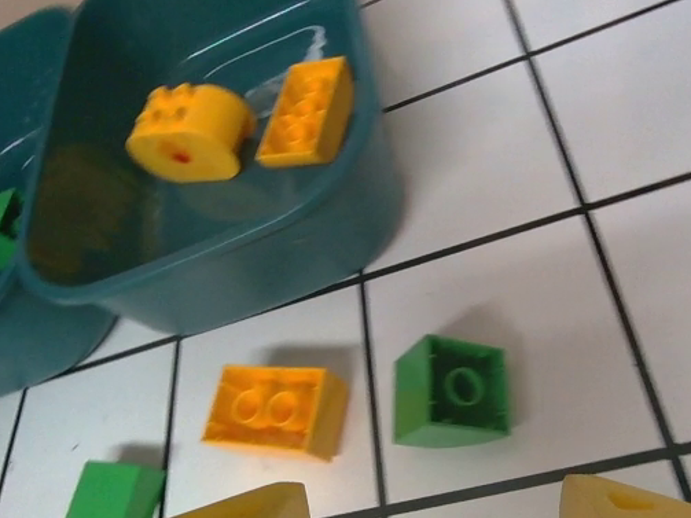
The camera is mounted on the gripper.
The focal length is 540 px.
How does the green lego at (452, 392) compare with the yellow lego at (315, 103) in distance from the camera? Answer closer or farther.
Closer
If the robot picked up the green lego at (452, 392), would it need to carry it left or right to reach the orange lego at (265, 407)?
Left
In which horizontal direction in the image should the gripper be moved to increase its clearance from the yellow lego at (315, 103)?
Right
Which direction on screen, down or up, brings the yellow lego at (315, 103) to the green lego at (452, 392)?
Down
